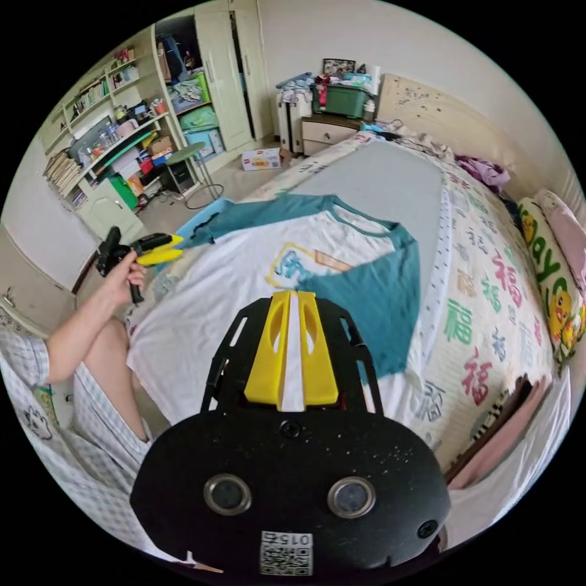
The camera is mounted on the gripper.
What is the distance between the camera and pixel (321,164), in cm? 69.0 cm
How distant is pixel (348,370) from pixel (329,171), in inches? 32.5 in
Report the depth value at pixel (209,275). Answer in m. 0.415 m
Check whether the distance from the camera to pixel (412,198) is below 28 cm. no
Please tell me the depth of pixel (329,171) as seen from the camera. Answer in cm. 63.0 cm
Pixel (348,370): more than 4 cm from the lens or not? yes
